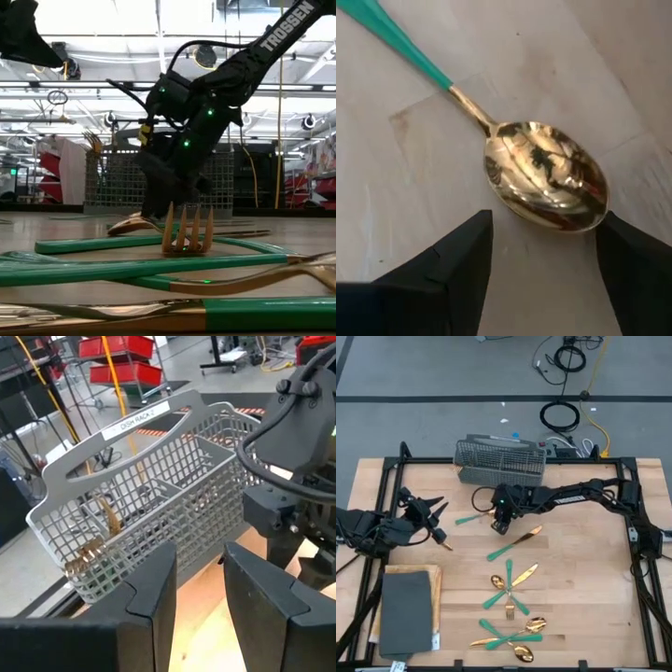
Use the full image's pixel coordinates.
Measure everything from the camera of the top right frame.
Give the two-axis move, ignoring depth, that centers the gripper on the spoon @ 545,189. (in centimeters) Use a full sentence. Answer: To line the gripper up with the spoon @ 545,189, it should move 0.2 cm to the left and 1.7 cm up.
